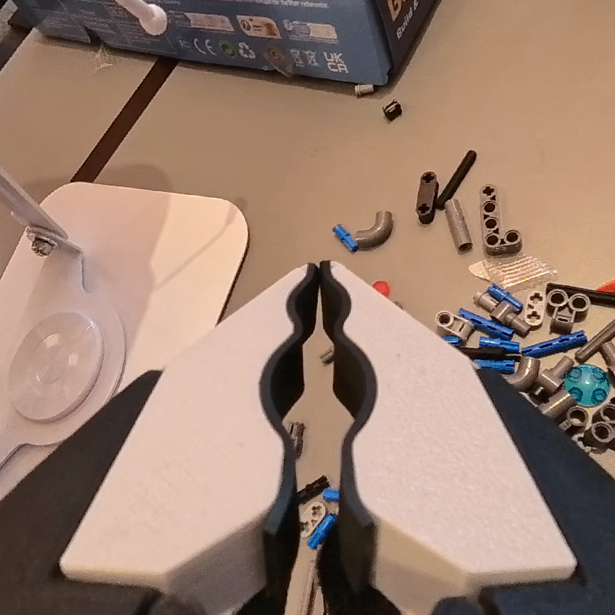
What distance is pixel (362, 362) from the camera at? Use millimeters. The estimated depth of pixel (362, 362) from the camera is 97 mm.
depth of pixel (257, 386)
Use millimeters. Judging by eye, pixel (257, 386) is 91 mm from the camera.
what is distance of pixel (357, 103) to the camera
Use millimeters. Relative to the camera, pixel (357, 103) sits at a depth of 293 mm.
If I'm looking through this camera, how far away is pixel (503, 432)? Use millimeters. From the lens, pixel (503, 432) is about 81 mm away.
